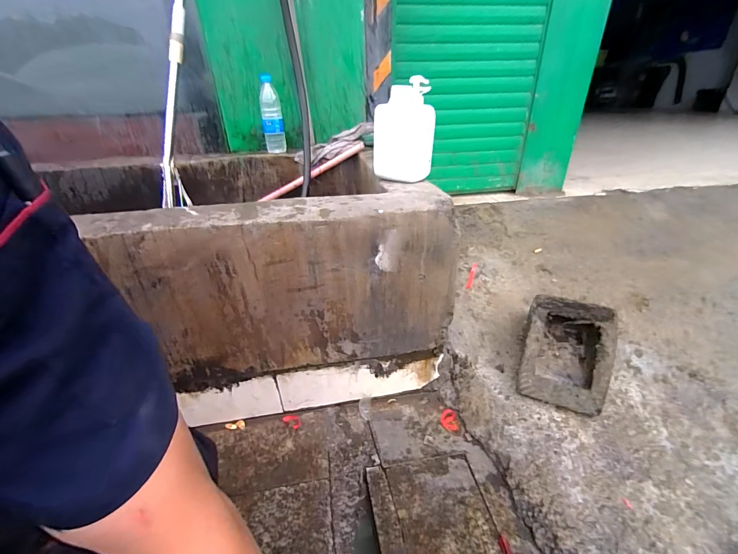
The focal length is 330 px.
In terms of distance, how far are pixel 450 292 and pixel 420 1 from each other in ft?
3.527

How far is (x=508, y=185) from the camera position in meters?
1.491

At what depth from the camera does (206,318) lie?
652mm

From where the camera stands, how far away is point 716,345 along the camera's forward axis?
2.676 feet

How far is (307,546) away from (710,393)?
2.953ft

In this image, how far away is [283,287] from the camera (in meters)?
0.641

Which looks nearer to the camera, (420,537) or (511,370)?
(420,537)

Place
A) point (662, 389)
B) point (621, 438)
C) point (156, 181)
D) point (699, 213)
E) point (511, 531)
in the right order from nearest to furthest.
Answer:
point (511, 531) → point (621, 438) → point (662, 389) → point (156, 181) → point (699, 213)

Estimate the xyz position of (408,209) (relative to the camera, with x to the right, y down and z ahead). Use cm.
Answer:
(7.3, -12.4, 60.7)

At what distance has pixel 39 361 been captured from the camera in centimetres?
15.0

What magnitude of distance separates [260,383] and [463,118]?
4.133 ft

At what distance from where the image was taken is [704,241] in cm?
116.6

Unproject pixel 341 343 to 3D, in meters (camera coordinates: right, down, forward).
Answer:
(-0.061, 0.148, 0.735)

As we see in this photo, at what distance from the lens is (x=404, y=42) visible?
1199mm

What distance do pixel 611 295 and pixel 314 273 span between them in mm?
900

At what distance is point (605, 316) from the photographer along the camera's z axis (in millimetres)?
742

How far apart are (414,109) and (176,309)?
2.112 ft

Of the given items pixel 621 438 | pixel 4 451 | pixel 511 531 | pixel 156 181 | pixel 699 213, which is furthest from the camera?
pixel 699 213

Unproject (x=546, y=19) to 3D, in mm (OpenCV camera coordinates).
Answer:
(663, -961, 1228)

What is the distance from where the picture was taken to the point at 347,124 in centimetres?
120.4

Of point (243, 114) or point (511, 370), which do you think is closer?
point (511, 370)

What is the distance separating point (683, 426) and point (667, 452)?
3.05 inches

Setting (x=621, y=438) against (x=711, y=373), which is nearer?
(x=621, y=438)
